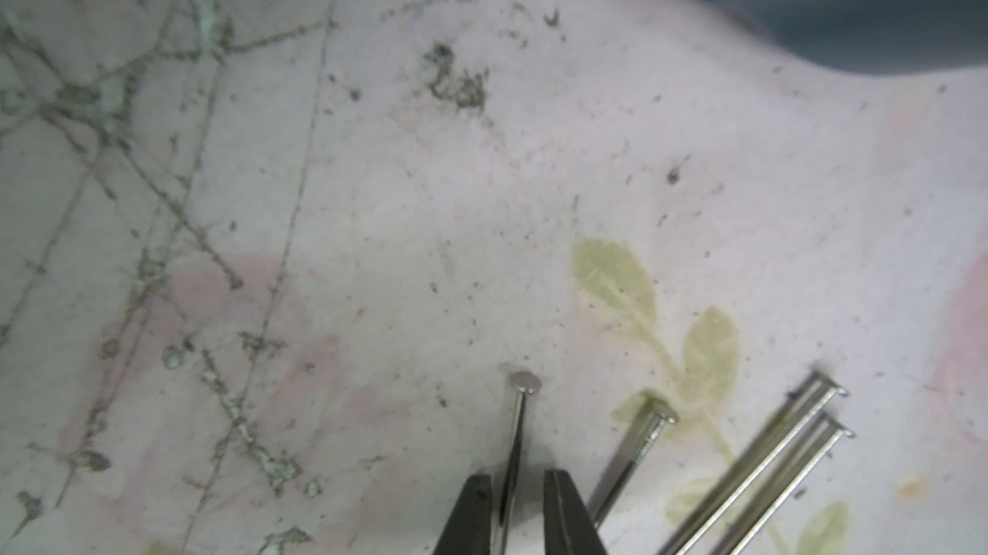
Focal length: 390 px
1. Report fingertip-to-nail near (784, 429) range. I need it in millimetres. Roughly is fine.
68
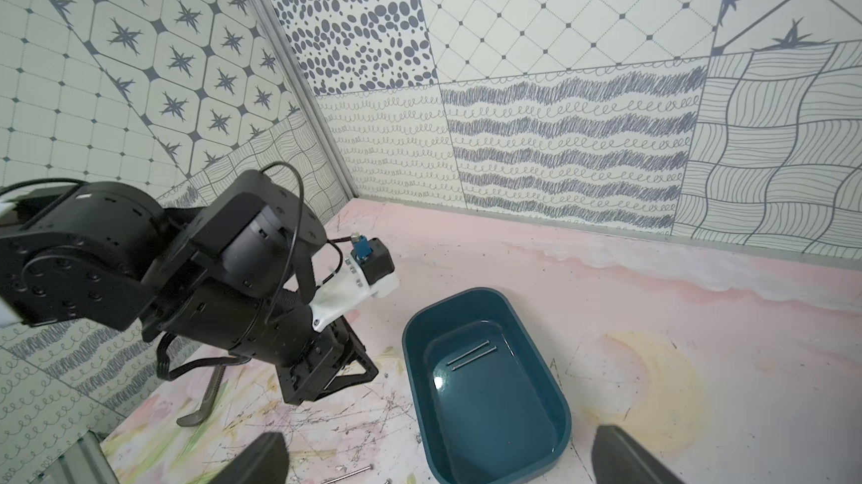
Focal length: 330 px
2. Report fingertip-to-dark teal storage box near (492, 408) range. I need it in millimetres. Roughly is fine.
384
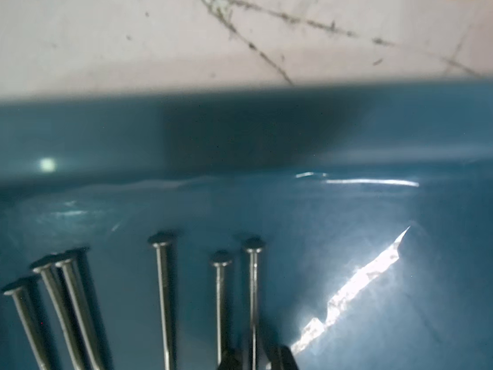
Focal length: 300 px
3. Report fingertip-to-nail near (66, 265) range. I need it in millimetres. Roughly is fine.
65
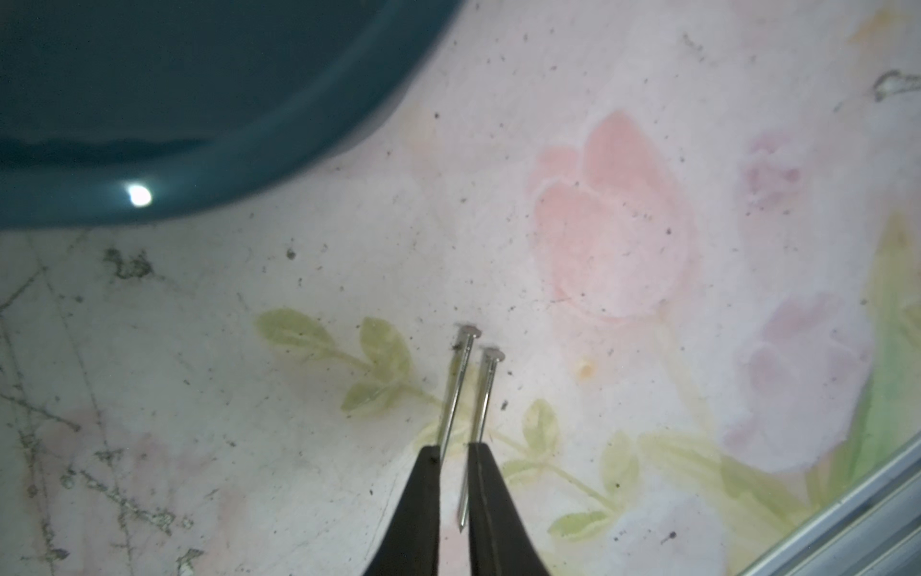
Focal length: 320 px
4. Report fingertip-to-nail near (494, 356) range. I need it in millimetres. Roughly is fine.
33
